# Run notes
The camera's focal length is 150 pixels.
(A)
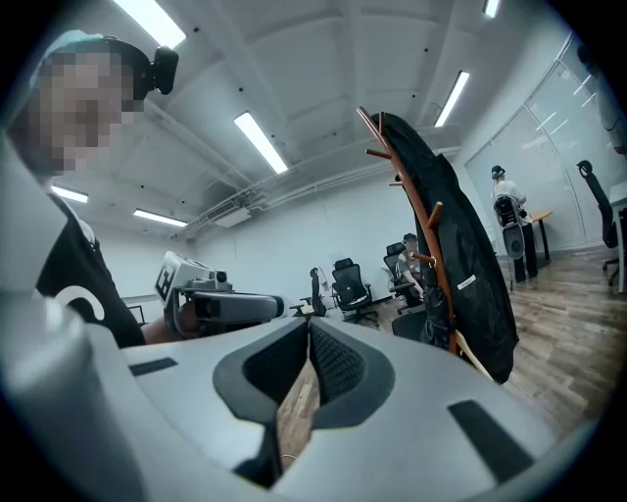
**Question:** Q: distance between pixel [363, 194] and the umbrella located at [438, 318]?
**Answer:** 3.34 m

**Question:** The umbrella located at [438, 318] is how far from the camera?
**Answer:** 0.35 m

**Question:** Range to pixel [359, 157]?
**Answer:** 3.09 m

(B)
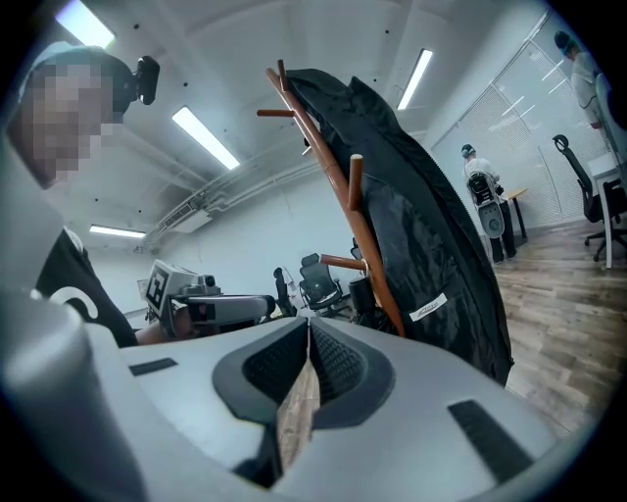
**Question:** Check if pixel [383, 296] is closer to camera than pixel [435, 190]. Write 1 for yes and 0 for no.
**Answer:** 0

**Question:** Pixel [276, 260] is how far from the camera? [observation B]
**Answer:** 3.15 m

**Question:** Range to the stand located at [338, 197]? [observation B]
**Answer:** 0.27 m

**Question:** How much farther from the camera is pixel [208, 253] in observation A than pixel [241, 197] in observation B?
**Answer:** 1.25 m

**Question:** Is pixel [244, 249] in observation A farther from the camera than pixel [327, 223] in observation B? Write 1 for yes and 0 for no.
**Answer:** 1

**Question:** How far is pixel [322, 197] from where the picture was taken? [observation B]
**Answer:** 3.15 m

